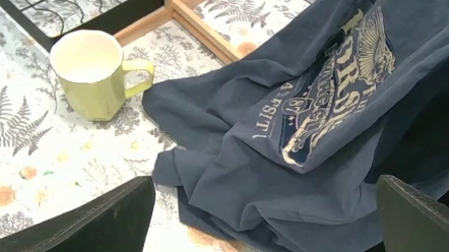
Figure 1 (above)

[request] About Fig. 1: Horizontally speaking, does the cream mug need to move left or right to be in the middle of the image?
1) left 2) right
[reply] 2
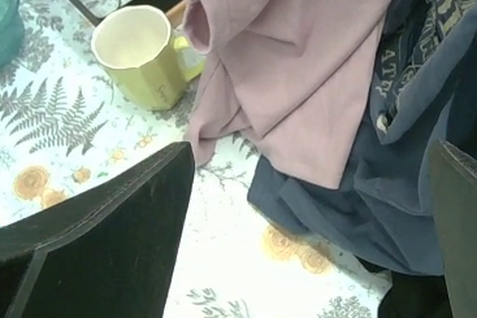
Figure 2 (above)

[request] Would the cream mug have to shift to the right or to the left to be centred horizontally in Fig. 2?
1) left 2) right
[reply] 2
